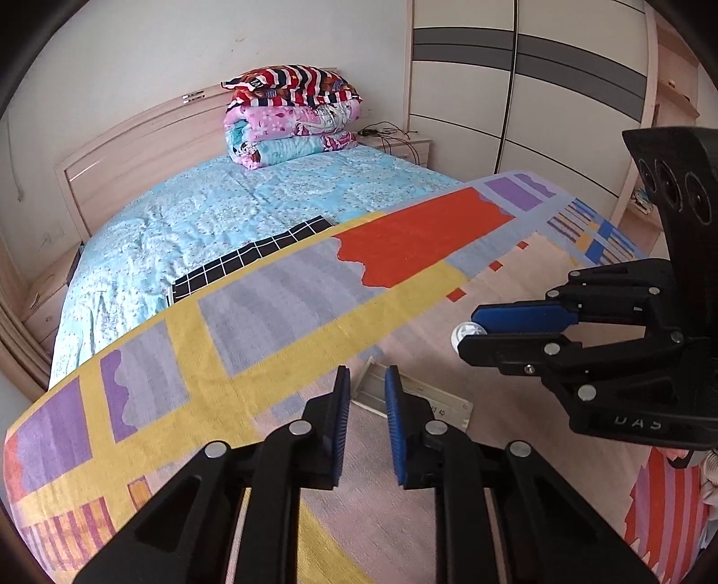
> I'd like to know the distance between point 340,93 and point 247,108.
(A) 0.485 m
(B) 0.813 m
(A) 0.485 m
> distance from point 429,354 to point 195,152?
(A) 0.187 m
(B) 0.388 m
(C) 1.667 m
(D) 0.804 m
(C) 1.667 m
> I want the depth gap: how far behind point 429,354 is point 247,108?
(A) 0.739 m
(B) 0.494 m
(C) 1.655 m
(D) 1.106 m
(A) 0.739 m
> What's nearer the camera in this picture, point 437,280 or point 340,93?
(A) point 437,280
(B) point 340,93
(A) point 437,280
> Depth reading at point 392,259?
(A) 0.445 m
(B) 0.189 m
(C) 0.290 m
(B) 0.189 m
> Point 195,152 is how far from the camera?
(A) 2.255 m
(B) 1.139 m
(B) 1.139 m
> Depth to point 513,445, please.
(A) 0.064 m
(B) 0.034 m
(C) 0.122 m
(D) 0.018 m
(A) 0.064 m
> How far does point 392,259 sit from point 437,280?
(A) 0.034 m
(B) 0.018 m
(A) 0.034 m
